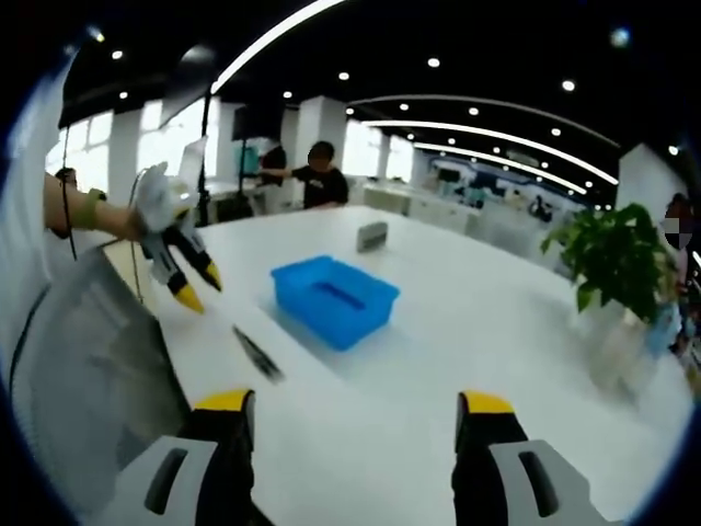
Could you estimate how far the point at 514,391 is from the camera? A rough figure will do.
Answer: 23 cm.
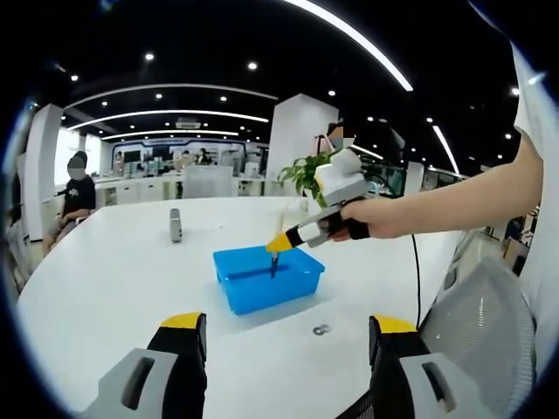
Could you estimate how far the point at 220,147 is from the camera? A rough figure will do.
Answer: 449 cm.
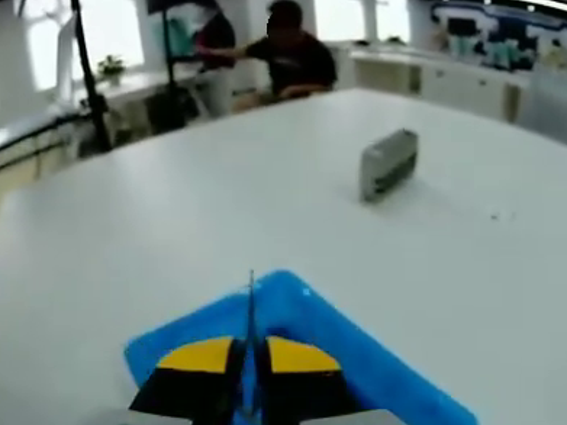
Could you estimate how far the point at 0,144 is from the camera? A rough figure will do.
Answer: 45 cm.
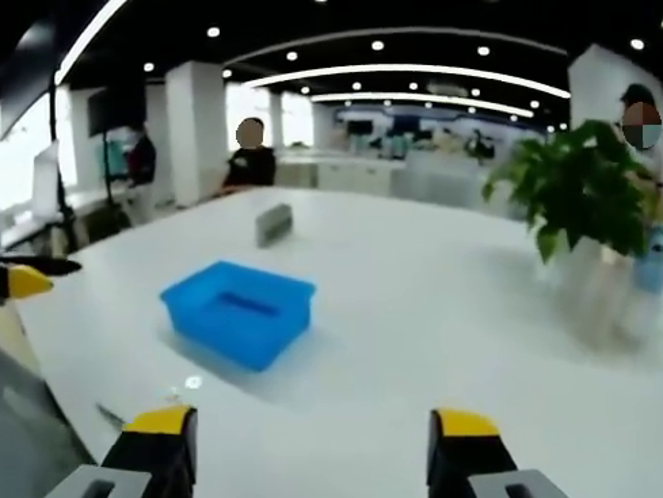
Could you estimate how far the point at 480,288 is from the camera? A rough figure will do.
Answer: 46 cm.
